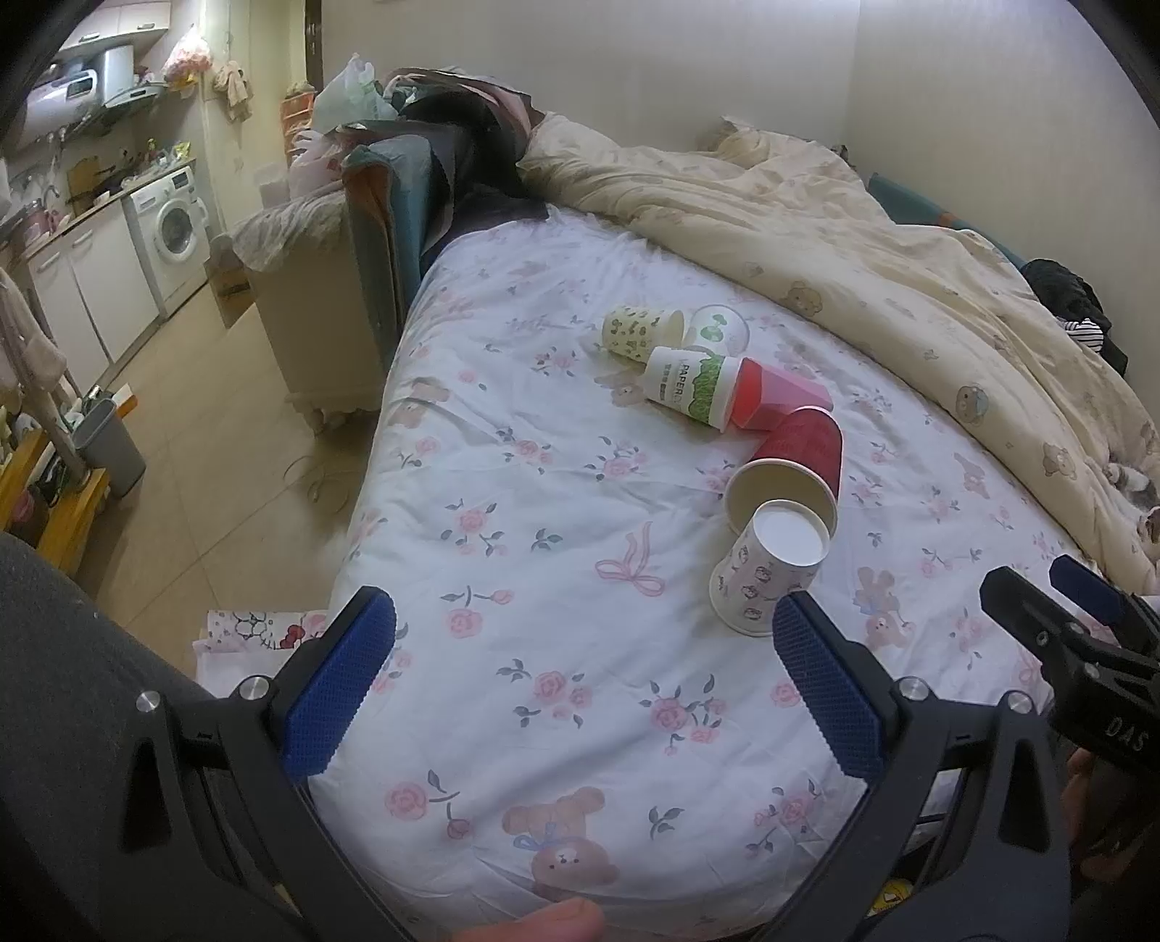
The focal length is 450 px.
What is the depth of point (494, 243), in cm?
63.8
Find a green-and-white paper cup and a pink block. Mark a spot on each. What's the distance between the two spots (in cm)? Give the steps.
Green-and-white paper cup: pixel (694, 384), depth ≈ 37.7 cm
Pink block: pixel (771, 393), depth ≈ 37.5 cm
Offset across the image ≈ 7.2 cm
Depth offset = 37.7 - 37.5 = 0.2 cm
Total distance = √(offset across the image² + depth offset²) = √(7.2² + 0.2²) = 7.2 cm
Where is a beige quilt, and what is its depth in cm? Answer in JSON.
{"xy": [771, 211], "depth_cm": 77.7}
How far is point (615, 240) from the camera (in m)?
0.713
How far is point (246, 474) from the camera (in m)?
0.921
